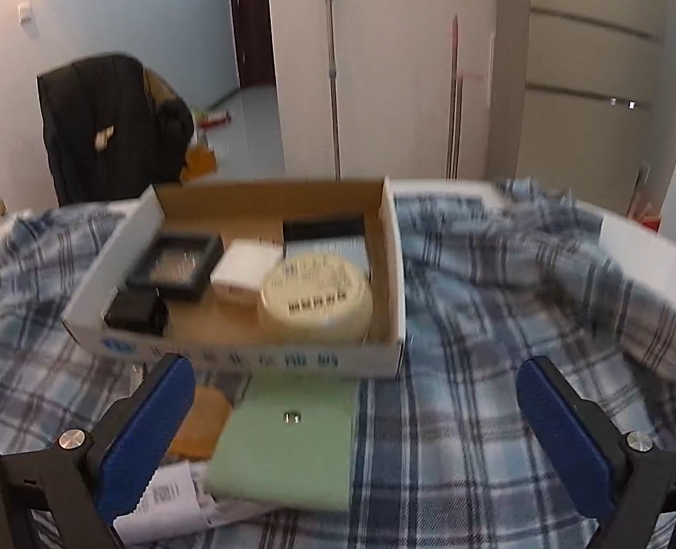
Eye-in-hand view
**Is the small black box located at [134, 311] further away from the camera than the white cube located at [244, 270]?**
No

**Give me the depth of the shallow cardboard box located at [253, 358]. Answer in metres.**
0.223

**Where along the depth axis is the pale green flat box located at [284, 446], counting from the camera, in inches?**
7.3

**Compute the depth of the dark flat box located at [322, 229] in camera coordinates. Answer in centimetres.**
30.9

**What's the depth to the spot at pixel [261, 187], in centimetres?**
34.8

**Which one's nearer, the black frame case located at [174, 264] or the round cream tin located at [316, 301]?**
round cream tin

